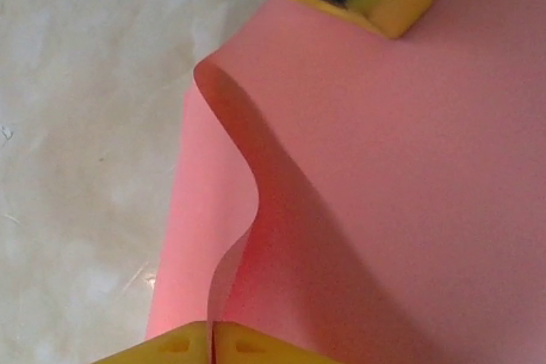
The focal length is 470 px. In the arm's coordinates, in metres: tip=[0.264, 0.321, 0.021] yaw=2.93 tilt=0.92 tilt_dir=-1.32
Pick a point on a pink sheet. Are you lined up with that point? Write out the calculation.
Pink sheet: at (383, 196)
Spot straight below the gripper: (239, 344)
Gap right in the image ≈ 0.035 m
Gap up in the image ≈ 0.029 m
Image right, in the arm's axes = (cos(yaw), sin(yaw)) = (cos(2.93), sin(2.93)) = (-0.978, 0.210)
Image up, in the arm's axes = (-sin(yaw), cos(yaw)) = (-0.210, -0.978)
Move = gap right × image right + gap up × image up = 0.035 × (-0.978, 0.210) + 0.029 × (-0.210, -0.978) = (-0.040, -0.021) m
Target = tip + move = (0.264, 0.321) + (-0.040, -0.021) = (0.224, 0.300) m
Distance to move = √((-0.040)² + (-0.021)²) = 0.045 m
Lined up (within 0.02 m)? 0.045 ≥ 0.02, so no
